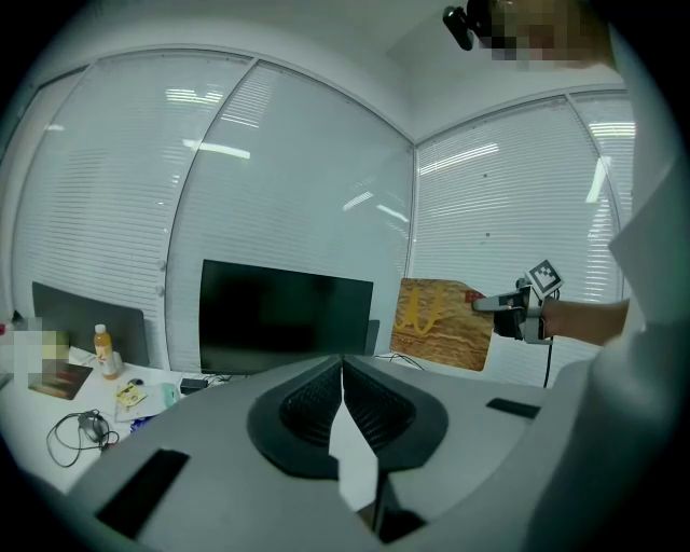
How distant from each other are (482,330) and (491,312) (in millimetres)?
45

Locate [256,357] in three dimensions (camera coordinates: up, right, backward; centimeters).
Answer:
(-26.3, -28.2, -46.0)

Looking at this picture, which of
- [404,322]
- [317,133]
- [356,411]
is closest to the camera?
[356,411]

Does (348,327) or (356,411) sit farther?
(348,327)

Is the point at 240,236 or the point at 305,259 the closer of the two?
the point at 240,236

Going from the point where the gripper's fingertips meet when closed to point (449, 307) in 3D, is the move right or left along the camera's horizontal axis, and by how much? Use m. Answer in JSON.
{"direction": "right", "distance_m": 0.242}

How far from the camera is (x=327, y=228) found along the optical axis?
0.74 metres

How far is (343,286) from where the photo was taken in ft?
1.97

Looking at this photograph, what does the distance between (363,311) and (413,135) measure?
1.42m

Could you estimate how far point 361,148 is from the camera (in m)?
0.81

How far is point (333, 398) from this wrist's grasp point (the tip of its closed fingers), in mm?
35

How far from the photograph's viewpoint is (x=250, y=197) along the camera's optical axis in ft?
1.83

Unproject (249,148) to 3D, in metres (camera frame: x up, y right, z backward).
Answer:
(0.538, -0.391, -0.521)

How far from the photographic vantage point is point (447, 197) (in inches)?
33.40

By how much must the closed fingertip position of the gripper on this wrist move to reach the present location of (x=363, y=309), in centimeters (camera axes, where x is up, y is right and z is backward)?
(-8.3, 7.6, -54.0)

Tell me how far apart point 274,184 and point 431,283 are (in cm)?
68.3

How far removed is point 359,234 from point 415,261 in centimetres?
45.6

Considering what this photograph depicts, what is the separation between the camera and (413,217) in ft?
3.46

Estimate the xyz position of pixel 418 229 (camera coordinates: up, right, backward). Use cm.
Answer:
(32.3, 51.6, -102.9)

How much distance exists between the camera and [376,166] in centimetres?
87.4

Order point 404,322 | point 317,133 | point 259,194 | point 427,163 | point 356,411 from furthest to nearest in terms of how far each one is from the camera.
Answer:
point 427,163 > point 317,133 > point 259,194 > point 404,322 > point 356,411

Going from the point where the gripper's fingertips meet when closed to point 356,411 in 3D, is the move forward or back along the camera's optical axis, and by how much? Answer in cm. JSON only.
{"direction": "back", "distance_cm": 2.2}

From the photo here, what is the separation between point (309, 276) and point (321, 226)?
295mm

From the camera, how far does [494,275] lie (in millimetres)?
617

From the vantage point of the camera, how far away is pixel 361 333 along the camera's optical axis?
65.1cm

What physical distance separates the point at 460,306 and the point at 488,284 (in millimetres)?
540

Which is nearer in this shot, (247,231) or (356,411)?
(356,411)
